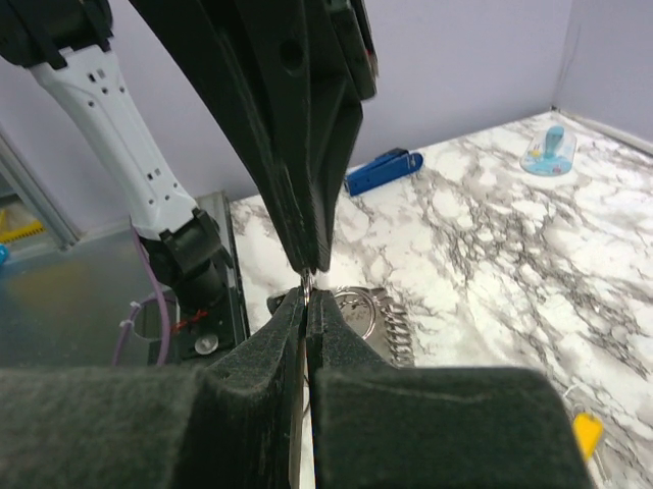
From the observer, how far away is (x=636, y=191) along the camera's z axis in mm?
609

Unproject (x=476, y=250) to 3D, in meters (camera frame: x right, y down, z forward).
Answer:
(0.210, 0.005, 0.566)

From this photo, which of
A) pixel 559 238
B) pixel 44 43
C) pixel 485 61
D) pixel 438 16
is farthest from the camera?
pixel 485 61

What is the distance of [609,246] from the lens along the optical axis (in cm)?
53.3

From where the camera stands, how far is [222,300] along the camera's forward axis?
0.561 meters

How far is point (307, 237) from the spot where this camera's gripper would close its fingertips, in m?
0.022

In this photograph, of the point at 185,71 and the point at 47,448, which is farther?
the point at 185,71

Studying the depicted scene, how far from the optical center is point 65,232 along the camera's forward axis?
72.9cm

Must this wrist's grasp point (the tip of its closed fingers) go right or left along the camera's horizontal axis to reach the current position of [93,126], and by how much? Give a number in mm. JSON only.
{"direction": "left", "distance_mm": 217}

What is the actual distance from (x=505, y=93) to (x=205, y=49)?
865 millimetres

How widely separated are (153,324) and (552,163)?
27.38 inches

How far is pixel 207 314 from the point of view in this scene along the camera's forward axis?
545 mm

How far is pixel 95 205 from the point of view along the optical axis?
0.745 meters

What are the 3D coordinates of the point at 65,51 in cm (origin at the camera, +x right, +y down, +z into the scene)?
(-23.2, -17.3, 35.1)

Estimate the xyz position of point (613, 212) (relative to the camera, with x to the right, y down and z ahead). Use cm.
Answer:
(41.7, -5.0, 58.1)

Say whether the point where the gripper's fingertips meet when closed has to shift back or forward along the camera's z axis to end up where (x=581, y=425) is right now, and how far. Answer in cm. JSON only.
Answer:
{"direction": "forward", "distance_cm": 21.7}

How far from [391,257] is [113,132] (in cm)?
38.0

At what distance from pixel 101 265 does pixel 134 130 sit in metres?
0.367

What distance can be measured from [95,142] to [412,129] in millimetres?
608

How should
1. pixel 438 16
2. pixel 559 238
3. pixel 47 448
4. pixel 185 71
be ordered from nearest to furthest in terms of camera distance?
pixel 47 448, pixel 185 71, pixel 559 238, pixel 438 16

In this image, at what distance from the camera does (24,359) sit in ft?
1.787

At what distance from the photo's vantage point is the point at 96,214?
756 mm

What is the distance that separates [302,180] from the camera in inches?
5.69

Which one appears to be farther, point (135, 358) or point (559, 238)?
point (559, 238)

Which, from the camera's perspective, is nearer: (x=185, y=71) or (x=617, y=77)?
(x=185, y=71)

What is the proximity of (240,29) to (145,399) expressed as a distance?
0.399ft

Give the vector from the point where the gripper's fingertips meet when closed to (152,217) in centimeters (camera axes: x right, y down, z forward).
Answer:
(-18.6, -5.0, 28.8)
